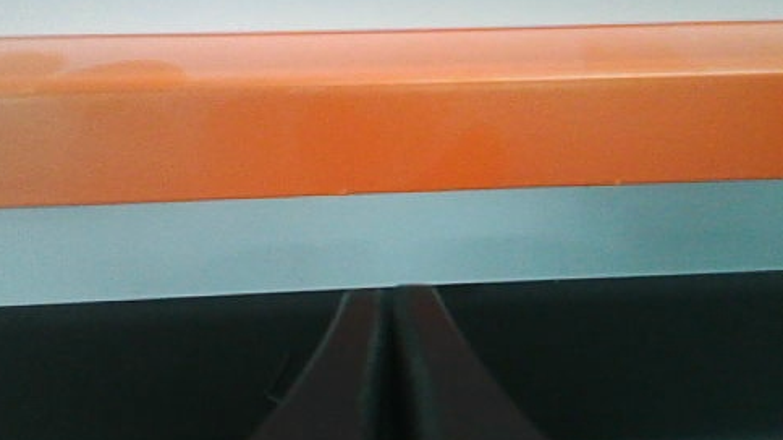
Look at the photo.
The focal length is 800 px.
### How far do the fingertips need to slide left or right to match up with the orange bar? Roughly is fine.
That's 50 mm left.

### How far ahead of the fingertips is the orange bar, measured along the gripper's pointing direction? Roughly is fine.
The orange bar is 23 mm ahead.

